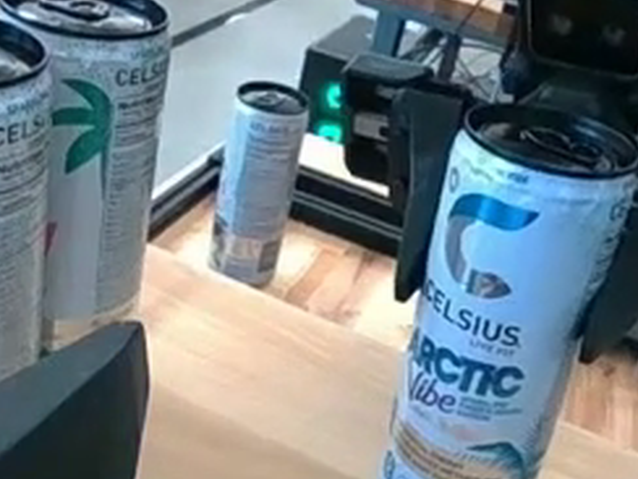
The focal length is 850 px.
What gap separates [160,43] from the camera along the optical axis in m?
0.278

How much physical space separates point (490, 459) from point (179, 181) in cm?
55.1

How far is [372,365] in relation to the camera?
15.93 inches

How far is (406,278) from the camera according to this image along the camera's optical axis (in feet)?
0.924

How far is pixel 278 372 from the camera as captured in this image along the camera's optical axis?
1.267 feet

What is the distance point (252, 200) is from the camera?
65.1 centimetres

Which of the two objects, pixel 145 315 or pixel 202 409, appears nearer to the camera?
pixel 202 409

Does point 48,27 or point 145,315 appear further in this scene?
point 145,315

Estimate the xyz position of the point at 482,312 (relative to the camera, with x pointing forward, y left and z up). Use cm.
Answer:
(25.6, -5.0, -2.2)

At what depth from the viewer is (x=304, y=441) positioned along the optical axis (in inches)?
13.94

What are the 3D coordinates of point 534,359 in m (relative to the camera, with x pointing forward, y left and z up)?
(0.263, -0.067, -0.037)

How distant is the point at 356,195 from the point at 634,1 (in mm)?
565

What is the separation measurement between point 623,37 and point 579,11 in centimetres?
1.8

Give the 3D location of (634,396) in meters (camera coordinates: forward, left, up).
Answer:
(0.663, -0.250, -0.124)

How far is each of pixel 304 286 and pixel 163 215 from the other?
138mm

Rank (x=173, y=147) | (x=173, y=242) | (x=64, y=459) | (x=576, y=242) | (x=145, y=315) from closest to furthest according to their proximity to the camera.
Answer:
1. (x=64, y=459)
2. (x=576, y=242)
3. (x=145, y=315)
4. (x=173, y=242)
5. (x=173, y=147)

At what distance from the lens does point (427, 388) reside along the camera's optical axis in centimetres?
28.2

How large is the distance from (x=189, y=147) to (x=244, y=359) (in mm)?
2343

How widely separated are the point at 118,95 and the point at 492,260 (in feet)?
0.416

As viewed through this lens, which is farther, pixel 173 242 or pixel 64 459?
pixel 173 242

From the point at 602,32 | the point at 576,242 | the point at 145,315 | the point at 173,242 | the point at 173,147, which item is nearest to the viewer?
the point at 576,242

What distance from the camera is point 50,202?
0.906ft

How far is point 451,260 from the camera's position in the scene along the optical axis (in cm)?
25.7
